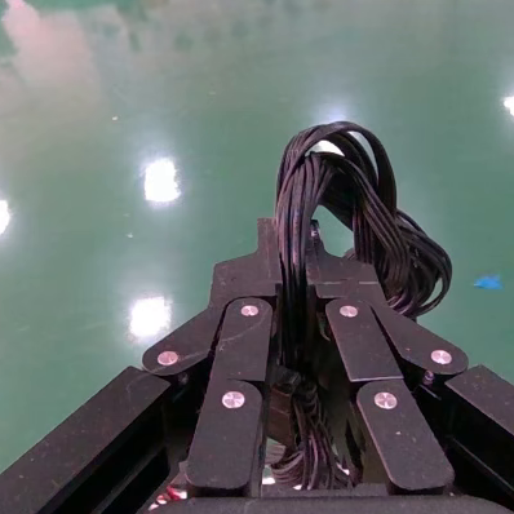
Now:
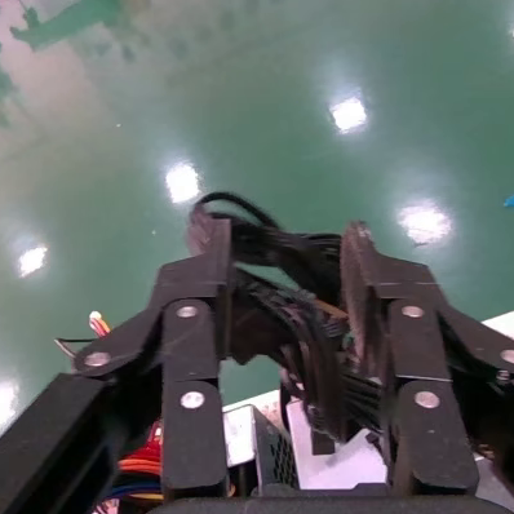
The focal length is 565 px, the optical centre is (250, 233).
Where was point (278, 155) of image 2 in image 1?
[264, 180]
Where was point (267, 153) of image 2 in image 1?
[255, 175]
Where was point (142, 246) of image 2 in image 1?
[114, 242]
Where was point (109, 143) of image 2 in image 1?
[99, 131]
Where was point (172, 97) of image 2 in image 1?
[171, 98]
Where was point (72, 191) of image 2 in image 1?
[53, 171]
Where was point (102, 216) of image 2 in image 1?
[79, 203]
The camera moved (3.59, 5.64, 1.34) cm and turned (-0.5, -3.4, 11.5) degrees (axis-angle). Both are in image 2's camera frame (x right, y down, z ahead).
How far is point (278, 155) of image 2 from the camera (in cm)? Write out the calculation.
In image 1: (264, 180)
Lens distortion: small
Corrected for the turn = (264, 180) rotated by (0.5, 3.4, -11.5) degrees = (286, 170)
Disparity in y = 170 - 155 = 15 px
Pixels from centre = 170 - 233 = -63 px
Depth = (focal length × move down - pixels from centre × move ahead) / disparity = (565 × 5.64 - (-63) × 1.34) / 15 = (3186.6 - (-84.42)) / 15 = 3271.02 / 15 = 218.1 cm
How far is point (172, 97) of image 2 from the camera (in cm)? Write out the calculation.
In image 1: (171, 98)
Lens distortion: small
Corrected for the turn = (171, 98) rotated by (0.5, 3.4, -11.5) degrees = (179, 109)
Disparity in y = 109 - 97 = 12 px
Pixels from centre = 109 - 233 = -124 px
Depth = (focal length × move down - pixels from centre × move ahead) / disparity = (565 × 5.64 - (-124) × 1.34) / 12 = (3186.6 - (-166.16)) / 12 = 3352.76 / 12 = 279.4 cm
